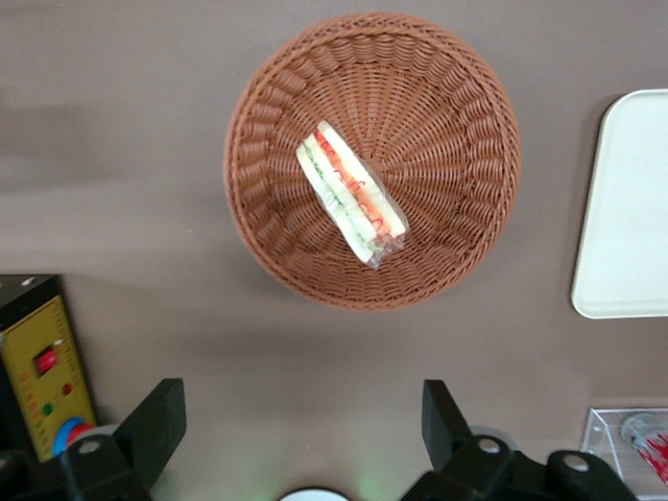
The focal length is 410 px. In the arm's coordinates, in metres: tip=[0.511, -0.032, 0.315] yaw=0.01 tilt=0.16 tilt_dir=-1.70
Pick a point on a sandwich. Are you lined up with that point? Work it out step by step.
Sandwich: pixel (352, 193)
Where the gripper would land: (329, 216)
Offset right in the picture ≈ 0.023 m
Offset up in the picture ≈ 0.039 m
Picture right, in the arm's axes = (cos(yaw), sin(yaw)) = (cos(0.01), sin(0.01)) = (1.000, 0.010)
Picture up, in the arm's axes = (-sin(yaw), cos(yaw)) = (-0.010, 1.000)
Move = offset right * picture right + offset up * picture up = 0.023 * (1.000, 0.010) + 0.039 * (-0.010, 1.000) = (0.023, 0.039) m
Target = tip + move = (0.511, -0.032) + (0.023, 0.039) = (0.534, 0.007) m
Length of the move = sqrt(0.023^2 + 0.039^2) = 0.045 m
Lined up (within 0.02 m)? 0.045 >= 0.02, so no
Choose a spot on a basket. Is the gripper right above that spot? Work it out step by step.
Basket: pixel (438, 126)
Where the gripper would land: (329, 216)
Offset right in the picture ≈ 0.116 m
Offset up in the picture ≈ 0.095 m
Picture right, in the arm's axes = (cos(yaw), sin(yaw)) = (cos(0.01), sin(0.01)) = (1.000, 0.010)
Picture up, in the arm's axes = (-sin(yaw), cos(yaw)) = (-0.010, 1.000)
Move = offset right * picture right + offset up * picture up = 0.116 * (1.000, 0.010) + 0.095 * (-0.010, 1.000) = (0.115, 0.096) m
Target = tip + move = (0.511, -0.032) + (0.115, 0.096) = (0.626, 0.064) m
Length of the move = sqrt(0.115^2 + 0.096^2) = 0.150 m
Lined up (within 0.02 m)? 0.150 >= 0.02, so no
